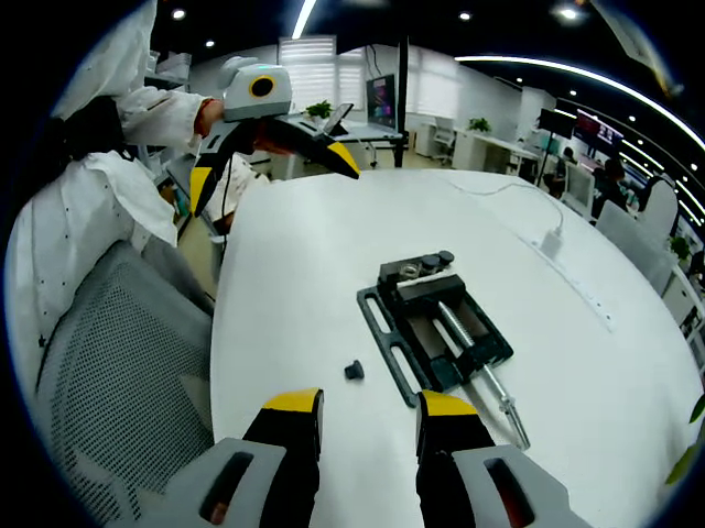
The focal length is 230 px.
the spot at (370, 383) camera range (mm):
202
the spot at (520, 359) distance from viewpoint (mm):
215
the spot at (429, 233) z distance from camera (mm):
401
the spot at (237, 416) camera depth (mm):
165
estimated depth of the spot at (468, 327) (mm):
218
